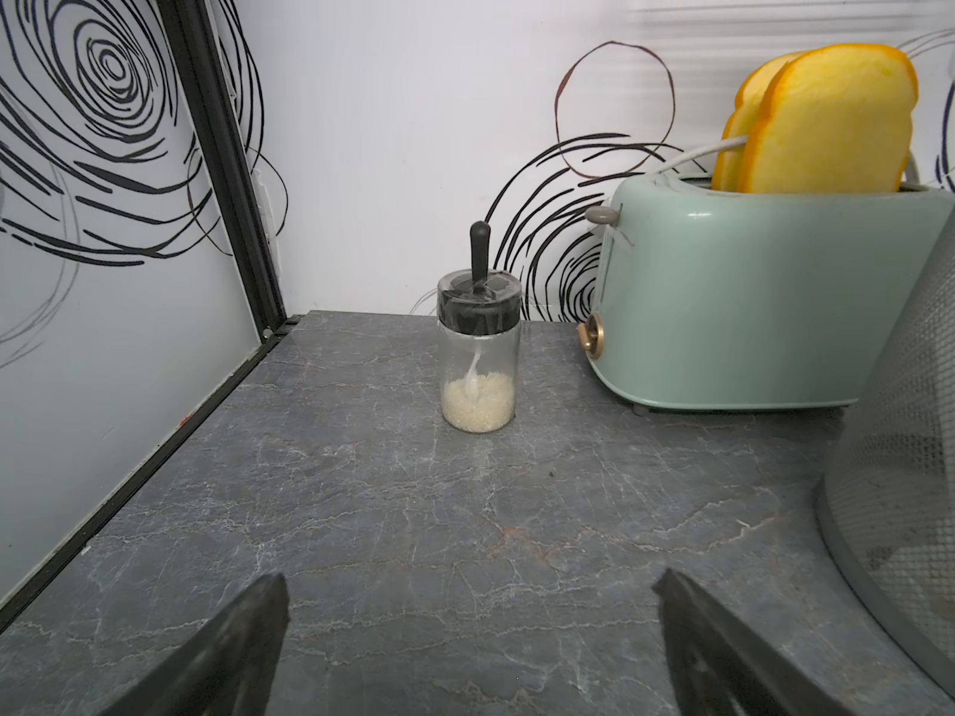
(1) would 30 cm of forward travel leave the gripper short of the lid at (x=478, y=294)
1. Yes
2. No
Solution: 2
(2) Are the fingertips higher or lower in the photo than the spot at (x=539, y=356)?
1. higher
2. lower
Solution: 2
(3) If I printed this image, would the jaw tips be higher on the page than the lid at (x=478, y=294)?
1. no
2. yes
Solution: 1
